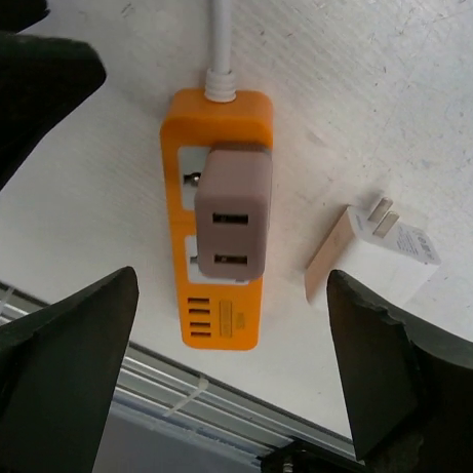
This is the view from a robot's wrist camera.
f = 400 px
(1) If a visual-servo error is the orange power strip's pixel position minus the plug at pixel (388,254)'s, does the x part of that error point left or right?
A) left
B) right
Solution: A
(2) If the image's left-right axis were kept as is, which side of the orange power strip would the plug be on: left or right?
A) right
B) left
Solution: A
